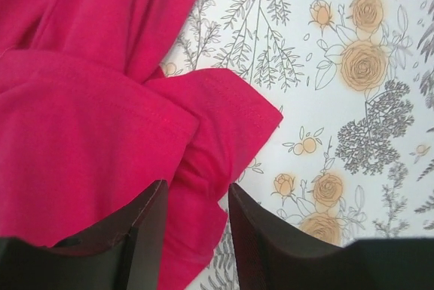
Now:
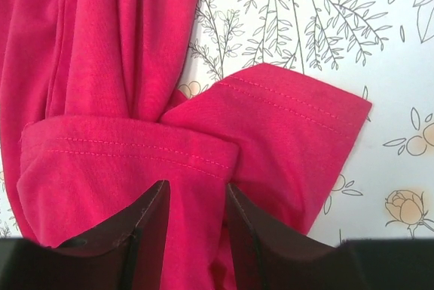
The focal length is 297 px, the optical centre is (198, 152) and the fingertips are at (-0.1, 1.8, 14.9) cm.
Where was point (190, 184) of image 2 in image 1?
[160, 140]
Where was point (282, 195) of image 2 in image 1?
[219, 164]
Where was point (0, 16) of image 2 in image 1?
out of view
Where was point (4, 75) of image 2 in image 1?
out of view
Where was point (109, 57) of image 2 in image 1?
[122, 21]
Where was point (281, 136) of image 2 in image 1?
[227, 122]
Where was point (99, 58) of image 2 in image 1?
[114, 18]
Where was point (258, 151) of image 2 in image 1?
[211, 128]
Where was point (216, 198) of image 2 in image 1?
[177, 154]
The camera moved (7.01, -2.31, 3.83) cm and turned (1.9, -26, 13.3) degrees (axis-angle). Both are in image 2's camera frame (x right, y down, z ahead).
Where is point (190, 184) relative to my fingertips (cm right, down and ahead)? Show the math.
In image 1: (160, 140)
Lens distortion: small
With the camera's turn undone = (160, 140) rotated by (-1.9, 26, -13.3) degrees = (297, 143)
Shift in x = 297 - 190 = 107 px
Pixels from centre = 297 - 198 = 99 px
Depth = (focal length × move right - pixels from centre × move ahead) / shift = (297 × 7.01 - 99 × 3.83) / 107 = (2081.97 - 379.17) / 107 = 1702.8 / 107 = 15.9 cm
Right of the camera = (x - centre x) × depth / focal length = (190 - 198) × 15.9 / 297 = -0.4 cm
Down from the camera = (y - centre y) × depth / focal length = (184 - 152) × 15.9 / 297 = 1.7 cm
From the fingertips = (right, down, depth) - fingertips = (-0.4, 1.7, 15.9) - (-0.1, 1.8, 14.9) = (-0.3, -0.1, 1.0) cm
Is that point where the fingertips would close? maybe
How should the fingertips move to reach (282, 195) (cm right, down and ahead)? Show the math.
In image 1: (219, 164)
Lens distortion: small
With the camera's turn undone = (219, 164) rotated by (-1.9, 26, -13.3) degrees = (373, 153)
Shift in x = 373 - 282 = 91 px
Pixels from centre = 373 - 198 = 175 px
Depth = (focal length × move right - pixels from centre × move ahead) / shift = (297 × 7.01 - 175 × 3.83) / 91 = (2081.97 - 670.25) / 91 = 1411.72 / 91 = 15.5 cm
Right of the camera = (x - centre x) × depth / focal length = (282 - 198) × 15.5 / 297 = 4.4 cm
Down from the camera = (y - centre y) × depth / focal length = (195 - 152) × 15.5 / 297 = 2.2 cm
From the fingertips = (right, down, depth) - fingertips = (4.4, 2.2, 15.5) - (-0.1, 1.8, 14.9) = (4.5, 0.4, 0.6) cm
Is that point where the fingertips would close? maybe
